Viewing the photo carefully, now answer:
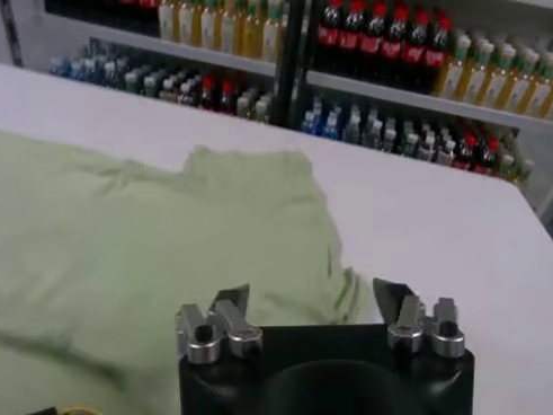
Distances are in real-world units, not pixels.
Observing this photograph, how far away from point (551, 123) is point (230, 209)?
1245 millimetres

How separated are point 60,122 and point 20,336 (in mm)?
374

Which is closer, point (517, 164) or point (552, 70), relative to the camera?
point (552, 70)

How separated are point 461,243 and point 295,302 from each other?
24.4cm

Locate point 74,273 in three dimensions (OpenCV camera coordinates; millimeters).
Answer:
(-175, 58, 338)

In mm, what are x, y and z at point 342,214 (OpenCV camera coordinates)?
(84, 9, 465)

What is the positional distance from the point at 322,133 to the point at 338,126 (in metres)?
0.065

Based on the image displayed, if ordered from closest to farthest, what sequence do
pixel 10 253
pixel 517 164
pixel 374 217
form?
pixel 10 253
pixel 374 217
pixel 517 164

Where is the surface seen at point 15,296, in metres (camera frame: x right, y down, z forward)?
(-0.208, 0.071, 0.312)

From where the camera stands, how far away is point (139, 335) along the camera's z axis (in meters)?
0.295

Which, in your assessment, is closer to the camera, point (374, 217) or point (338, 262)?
point (338, 262)

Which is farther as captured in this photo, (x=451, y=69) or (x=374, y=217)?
(x=451, y=69)

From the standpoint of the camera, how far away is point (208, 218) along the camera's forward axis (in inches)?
16.72

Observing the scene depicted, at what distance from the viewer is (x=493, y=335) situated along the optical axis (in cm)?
33.6

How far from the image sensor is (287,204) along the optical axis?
0.462 meters

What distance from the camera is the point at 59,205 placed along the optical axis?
40.9cm

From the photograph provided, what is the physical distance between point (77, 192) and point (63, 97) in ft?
0.943

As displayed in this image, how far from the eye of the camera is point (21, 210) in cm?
39.7

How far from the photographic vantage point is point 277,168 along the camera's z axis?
530 mm

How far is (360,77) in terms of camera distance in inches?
49.75

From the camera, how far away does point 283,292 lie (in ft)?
1.144

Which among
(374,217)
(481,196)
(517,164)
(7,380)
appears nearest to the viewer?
(7,380)

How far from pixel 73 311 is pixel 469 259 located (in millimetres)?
407
